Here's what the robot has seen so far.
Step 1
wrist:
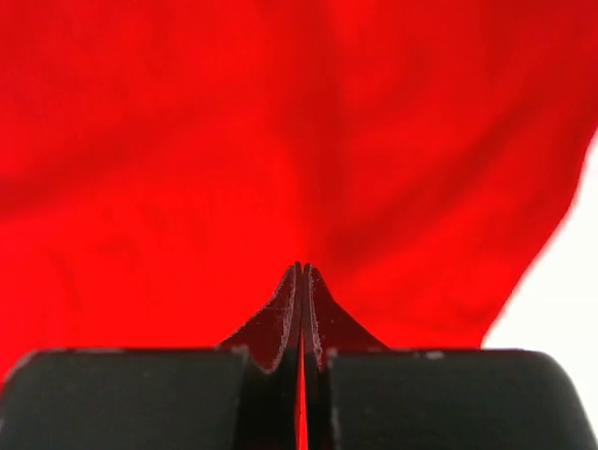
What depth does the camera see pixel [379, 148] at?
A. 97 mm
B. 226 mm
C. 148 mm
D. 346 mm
C.

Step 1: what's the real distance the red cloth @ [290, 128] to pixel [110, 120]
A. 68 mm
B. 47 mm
A.

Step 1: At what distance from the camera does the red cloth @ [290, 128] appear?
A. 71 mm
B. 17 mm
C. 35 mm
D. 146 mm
D.

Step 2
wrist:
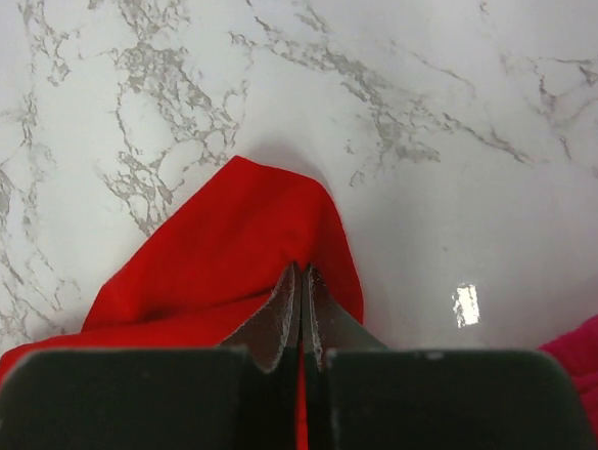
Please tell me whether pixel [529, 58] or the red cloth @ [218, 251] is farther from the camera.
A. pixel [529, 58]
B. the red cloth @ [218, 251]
B.

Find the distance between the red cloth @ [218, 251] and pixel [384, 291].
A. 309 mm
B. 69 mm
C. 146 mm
B.

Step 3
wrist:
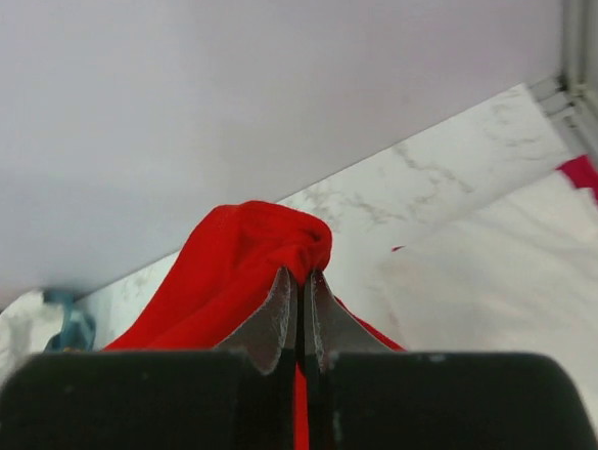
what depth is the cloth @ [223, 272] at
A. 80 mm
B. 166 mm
B.

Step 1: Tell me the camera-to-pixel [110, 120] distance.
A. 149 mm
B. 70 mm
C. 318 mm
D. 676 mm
A.

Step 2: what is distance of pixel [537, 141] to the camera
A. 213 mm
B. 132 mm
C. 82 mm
B.

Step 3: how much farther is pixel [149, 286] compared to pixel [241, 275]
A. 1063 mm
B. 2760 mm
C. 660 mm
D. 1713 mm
C.

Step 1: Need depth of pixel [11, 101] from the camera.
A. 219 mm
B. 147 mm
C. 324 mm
B.

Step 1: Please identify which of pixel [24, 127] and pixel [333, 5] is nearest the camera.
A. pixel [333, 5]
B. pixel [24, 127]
A.

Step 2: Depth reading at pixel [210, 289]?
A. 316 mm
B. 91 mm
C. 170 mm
C.

